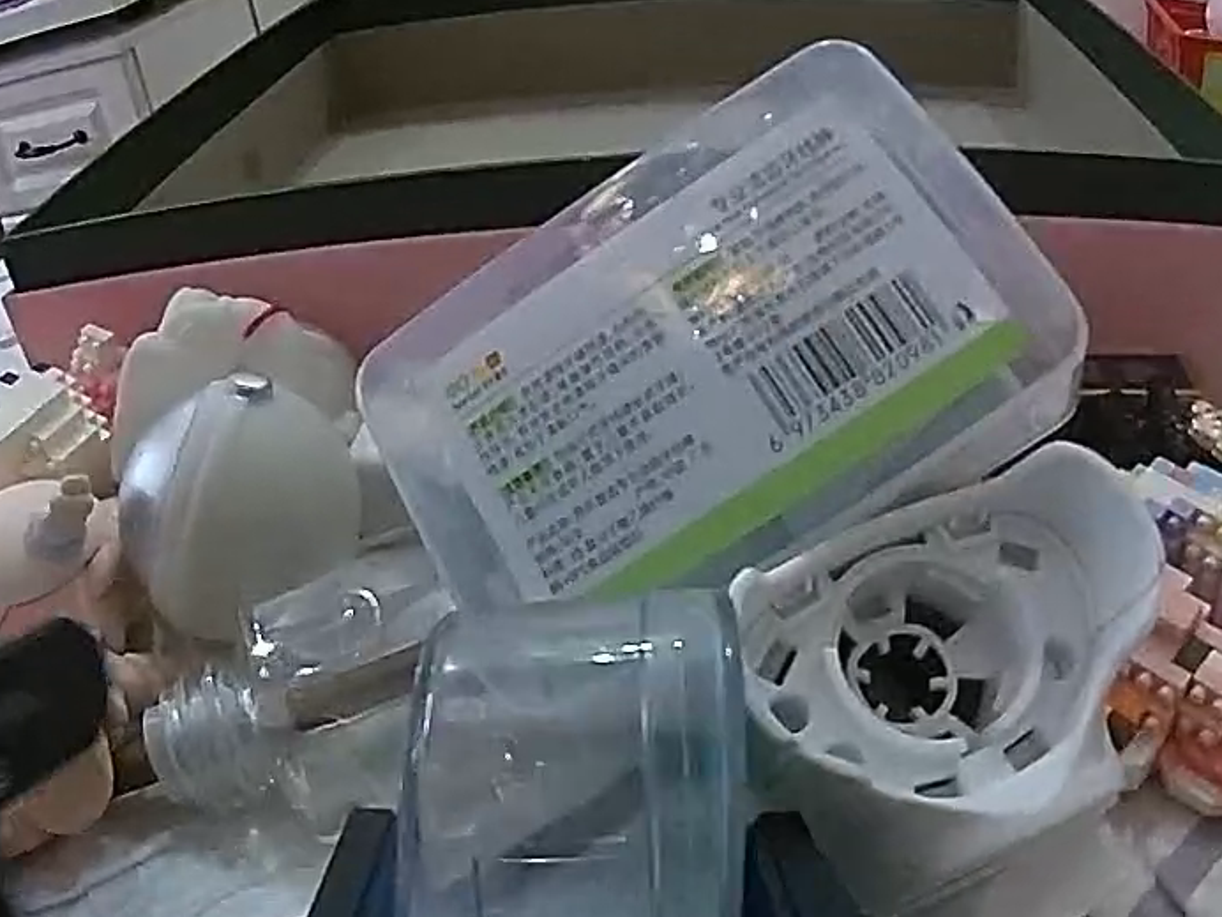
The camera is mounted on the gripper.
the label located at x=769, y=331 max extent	71mm.
